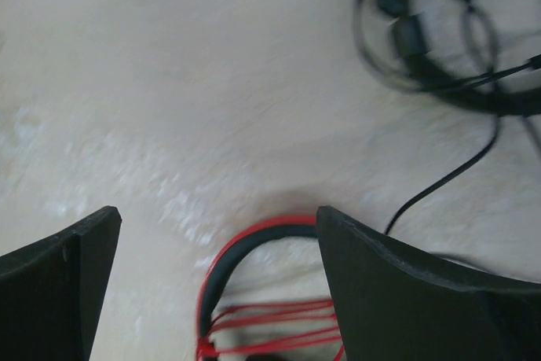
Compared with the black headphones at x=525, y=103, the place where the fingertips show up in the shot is lower.
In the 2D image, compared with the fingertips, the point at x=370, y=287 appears lower.
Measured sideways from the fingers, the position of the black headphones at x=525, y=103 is 199 millimeters to the right.
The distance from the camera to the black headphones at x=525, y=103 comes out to 218 millimeters.
